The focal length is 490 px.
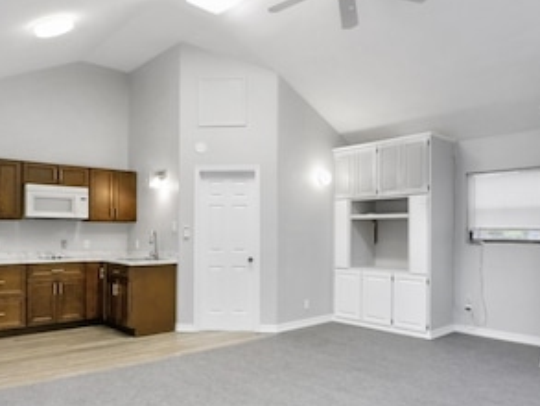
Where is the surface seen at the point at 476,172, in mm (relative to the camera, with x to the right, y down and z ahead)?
(2539, -326, 6114)

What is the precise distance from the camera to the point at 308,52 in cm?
582

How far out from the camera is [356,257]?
22.3 feet

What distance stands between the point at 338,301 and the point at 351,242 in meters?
0.85

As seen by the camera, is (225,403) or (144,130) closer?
(225,403)

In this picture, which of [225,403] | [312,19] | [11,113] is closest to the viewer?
[225,403]

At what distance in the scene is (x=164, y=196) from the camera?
6.66m

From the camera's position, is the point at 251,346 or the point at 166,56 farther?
the point at 166,56

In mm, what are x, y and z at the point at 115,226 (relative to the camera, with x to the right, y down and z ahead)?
(-2299, 395, 7289)

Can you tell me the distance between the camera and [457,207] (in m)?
6.24

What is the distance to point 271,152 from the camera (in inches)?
247

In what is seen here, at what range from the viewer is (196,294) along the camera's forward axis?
6.14 meters

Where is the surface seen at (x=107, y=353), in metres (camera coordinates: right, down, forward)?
(-1.68, 1.58, 4.92)

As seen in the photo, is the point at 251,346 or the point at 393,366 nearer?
the point at 393,366

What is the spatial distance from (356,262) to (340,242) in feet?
1.20

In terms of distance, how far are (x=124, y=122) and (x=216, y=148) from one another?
195 cm

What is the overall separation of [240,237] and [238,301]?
0.83 meters

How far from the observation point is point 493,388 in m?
3.78

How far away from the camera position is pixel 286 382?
12.8ft

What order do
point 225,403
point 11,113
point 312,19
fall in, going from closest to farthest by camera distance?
1. point 225,403
2. point 312,19
3. point 11,113

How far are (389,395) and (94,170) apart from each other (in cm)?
499

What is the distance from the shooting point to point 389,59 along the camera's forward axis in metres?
5.41

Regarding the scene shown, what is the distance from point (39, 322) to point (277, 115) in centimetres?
389
